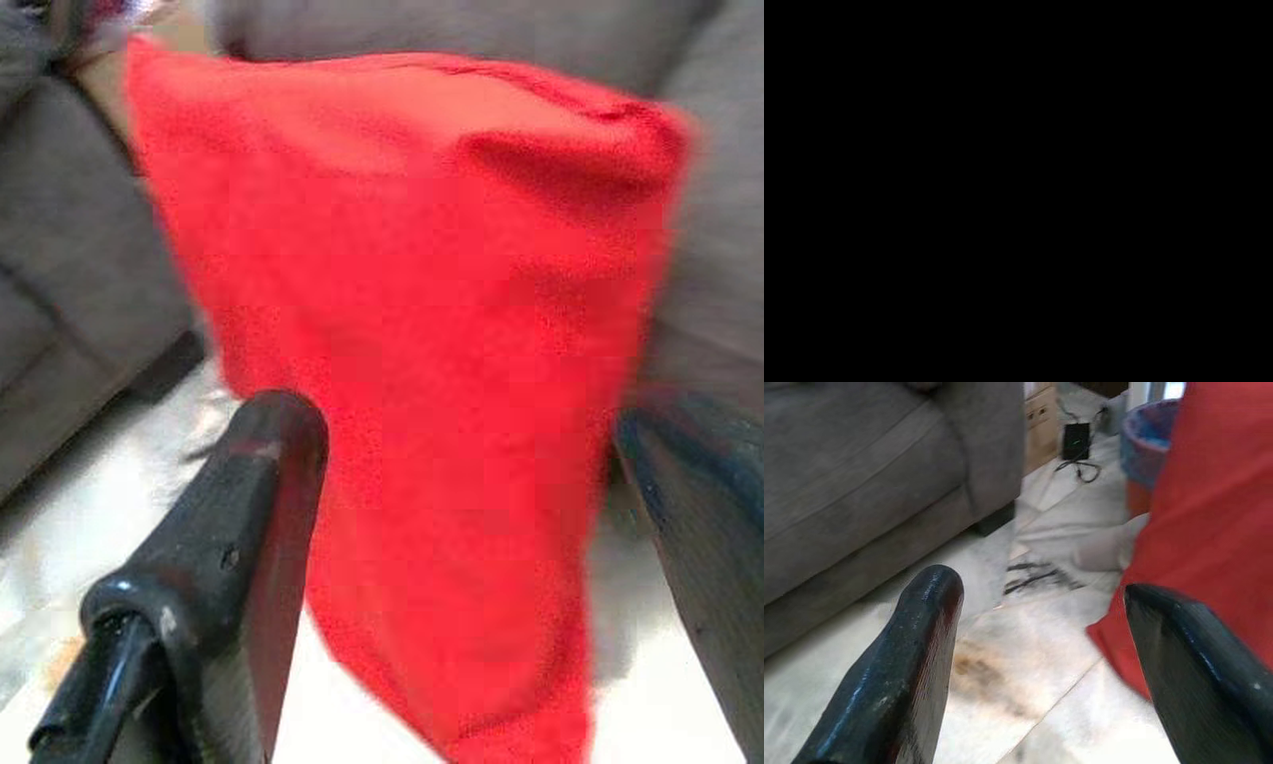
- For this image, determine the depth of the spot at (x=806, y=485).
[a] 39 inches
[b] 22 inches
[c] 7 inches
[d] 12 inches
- b
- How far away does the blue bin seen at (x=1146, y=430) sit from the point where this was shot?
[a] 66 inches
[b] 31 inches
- b
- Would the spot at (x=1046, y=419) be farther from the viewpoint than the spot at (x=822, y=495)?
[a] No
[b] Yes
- b
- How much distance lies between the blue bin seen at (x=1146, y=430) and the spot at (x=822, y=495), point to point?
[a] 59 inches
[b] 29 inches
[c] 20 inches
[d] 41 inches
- b
